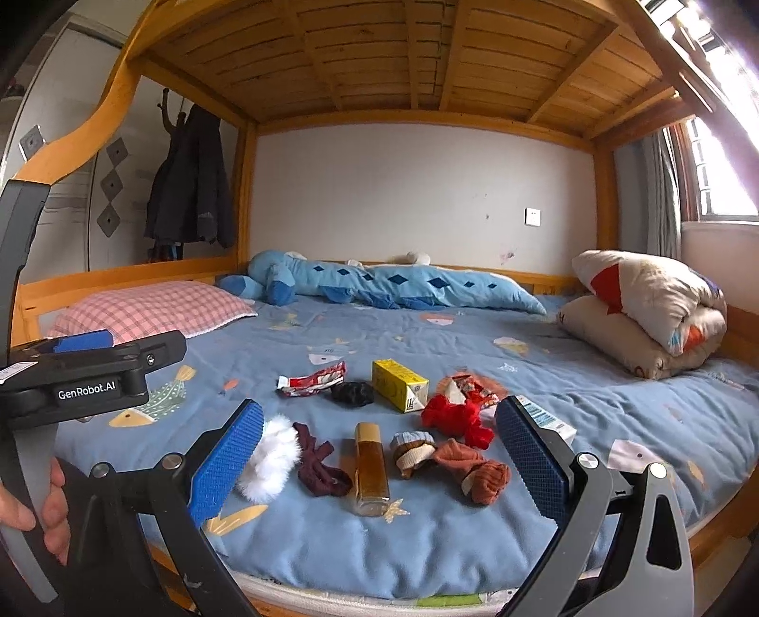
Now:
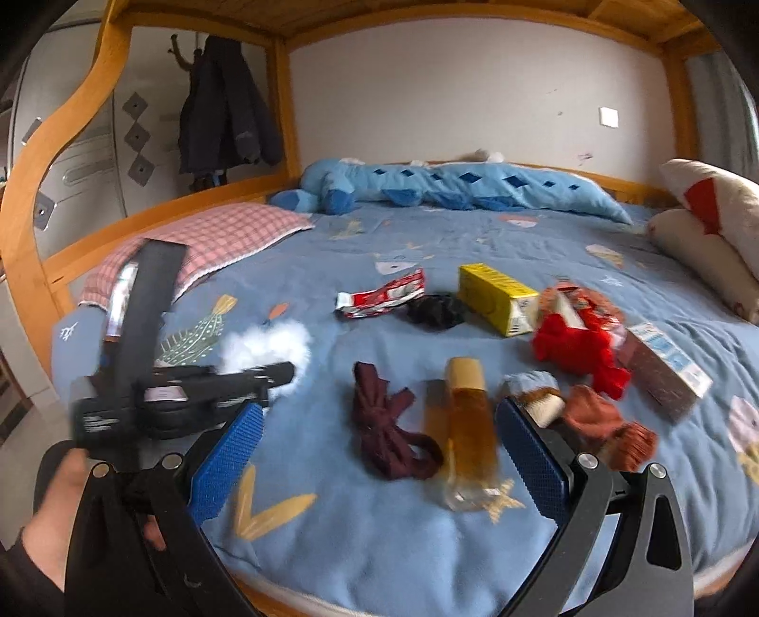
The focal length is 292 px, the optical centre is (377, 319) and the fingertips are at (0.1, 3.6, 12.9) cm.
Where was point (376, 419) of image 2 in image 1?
[307, 458]
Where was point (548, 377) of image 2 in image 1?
[426, 434]
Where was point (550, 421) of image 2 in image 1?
[424, 460]
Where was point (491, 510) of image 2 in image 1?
[386, 516]
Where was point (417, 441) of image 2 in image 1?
[335, 474]
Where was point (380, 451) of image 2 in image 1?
[310, 476]
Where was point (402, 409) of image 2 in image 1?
[324, 456]
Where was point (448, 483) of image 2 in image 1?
[355, 498]
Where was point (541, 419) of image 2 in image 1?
[417, 458]
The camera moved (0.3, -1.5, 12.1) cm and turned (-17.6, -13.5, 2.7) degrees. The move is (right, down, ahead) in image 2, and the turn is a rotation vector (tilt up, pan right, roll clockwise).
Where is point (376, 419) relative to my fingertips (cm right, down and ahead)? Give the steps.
Match in image 1: (307, 458)
Lens distortion: too large to triangulate
Depth ≈ 20.0 cm
Right of the camera ≈ -0.1 cm
Down from the camera ≈ 7.1 cm
From the fingertips = (right, down, depth) - fingertips = (-0.1, 7.1, 20.0) - (0.1, 3.6, 12.9) = (-0.2, 3.5, 7.1) cm
Would closing now pinch that exact spot? no
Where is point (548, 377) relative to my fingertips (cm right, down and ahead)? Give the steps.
Match in image 1: (426, 434)
Lens distortion: too large to triangulate
Depth ≈ 19.6 cm
Right of the camera ≈ 13.3 cm
Down from the camera ≈ 4.5 cm
From the fingertips = (right, down, depth) - fingertips = (13.3, 4.5, 19.6) - (0.1, 3.6, 12.9) = (13.2, 0.9, 6.7) cm
Would closing now pinch that exact spot? no
